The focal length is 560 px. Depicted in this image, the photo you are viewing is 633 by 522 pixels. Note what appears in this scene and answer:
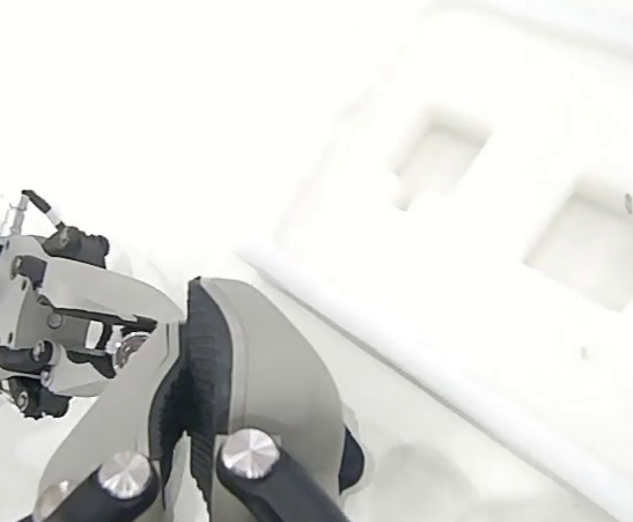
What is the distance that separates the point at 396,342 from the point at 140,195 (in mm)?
239

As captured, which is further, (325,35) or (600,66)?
(325,35)

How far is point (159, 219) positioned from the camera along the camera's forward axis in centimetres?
41.3

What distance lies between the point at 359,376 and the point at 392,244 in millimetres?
82

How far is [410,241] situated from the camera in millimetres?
317

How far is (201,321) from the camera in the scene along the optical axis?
0.369ft

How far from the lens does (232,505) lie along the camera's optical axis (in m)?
0.081

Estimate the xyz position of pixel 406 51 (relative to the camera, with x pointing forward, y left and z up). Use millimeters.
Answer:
(346, -50, 122)

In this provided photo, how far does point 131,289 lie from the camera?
22.5cm

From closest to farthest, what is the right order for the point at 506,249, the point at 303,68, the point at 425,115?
the point at 506,249 → the point at 425,115 → the point at 303,68

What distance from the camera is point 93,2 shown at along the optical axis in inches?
19.84

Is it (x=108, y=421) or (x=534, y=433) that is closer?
(x=108, y=421)

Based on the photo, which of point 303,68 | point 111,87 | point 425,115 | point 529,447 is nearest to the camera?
point 529,447

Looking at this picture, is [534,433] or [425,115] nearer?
[534,433]

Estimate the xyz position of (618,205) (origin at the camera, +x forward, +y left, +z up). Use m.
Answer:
(0.294, -0.144, 0.026)

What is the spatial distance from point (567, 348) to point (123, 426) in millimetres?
243

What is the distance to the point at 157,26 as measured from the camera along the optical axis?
0.468 meters

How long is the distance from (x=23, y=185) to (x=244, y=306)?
17.56 inches

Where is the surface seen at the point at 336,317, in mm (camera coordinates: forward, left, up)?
(314, -9, -32)

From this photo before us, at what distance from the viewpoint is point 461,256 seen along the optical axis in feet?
1.008

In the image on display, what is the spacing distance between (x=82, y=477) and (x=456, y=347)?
23.8 centimetres

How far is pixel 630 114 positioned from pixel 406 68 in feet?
0.385

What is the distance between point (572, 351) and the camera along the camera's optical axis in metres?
0.280
